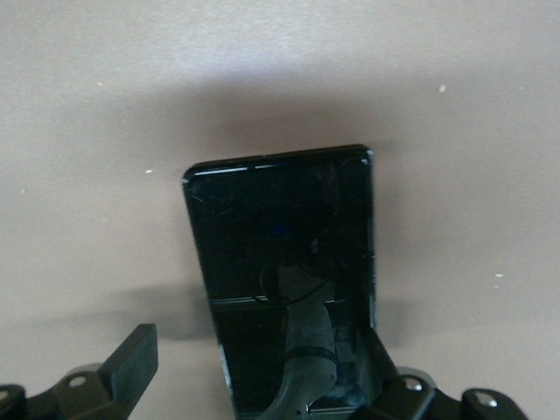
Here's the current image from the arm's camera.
The phone at <283, 276> has a depth from the camera of 0.140 metres.
The camera sees the spot at <254, 178> at a depth of 0.126 metres.
As the crow flies, the spot at <309, 124> to the phone at <283, 276> is 0.061 metres.
The straight-line distance between the spot at <458, 206> and the spot at <15, 293> is 0.199 metres.
The distance from the spot at <423, 147> to the spot at <254, 178> is 0.066 metres.
For the spot at <15, 293> versus the spot at <309, 124>, the deeper object is the spot at <15, 293>.
The straight-line distance between the spot at <146, 367> and the spot at <154, 392> is 0.050 metres.
